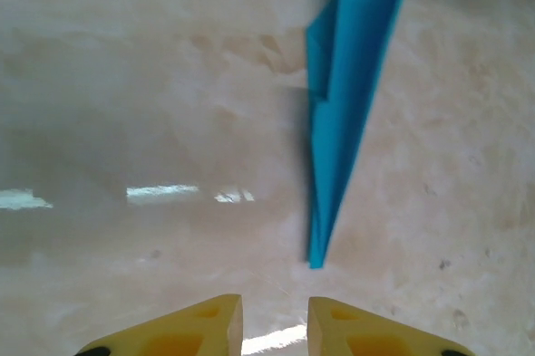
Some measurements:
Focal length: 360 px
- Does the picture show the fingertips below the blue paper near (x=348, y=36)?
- Yes.
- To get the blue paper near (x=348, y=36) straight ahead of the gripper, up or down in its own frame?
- Up.
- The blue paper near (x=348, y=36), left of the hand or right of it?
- Right.
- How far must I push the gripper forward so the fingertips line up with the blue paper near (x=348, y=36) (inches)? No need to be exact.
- 6 inches.
